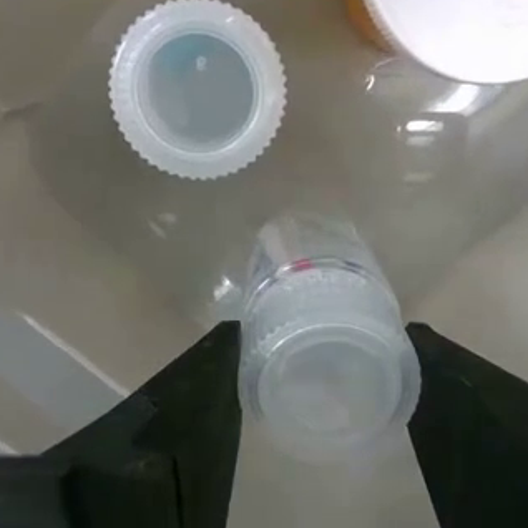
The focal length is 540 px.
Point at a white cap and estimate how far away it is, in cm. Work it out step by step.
Position in the image: (196, 72)
Edges: (110, 88), (284, 88)
Span in the image = 284 - 110 = 174 px
Actual span ~ 3.2 cm
Depth = focal length * actual span / span in the image = 540 * 3.2 / 174 = 9.9 cm
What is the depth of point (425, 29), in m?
0.093
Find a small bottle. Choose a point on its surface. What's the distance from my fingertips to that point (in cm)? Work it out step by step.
Where the fingertips would meet: pixel (323, 346), depth ~ 11.0 cm
Small bottle: pixel (329, 369), depth ~ 8.8 cm
Forward = object depth - fingertip depth = 8.8 - 11.0 = -2.2 cm
Right of the fingertips ~ -0.1 cm
Down from the fingertips ~ 0.0 cm
Total distance = sqrt(forward**2 + right**2 + down**2) = sqrt((-2.2)**2 + (-0.1)**2 + 0.0**2) = 2.2 cm
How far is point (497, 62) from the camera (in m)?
0.095
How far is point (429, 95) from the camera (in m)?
0.161
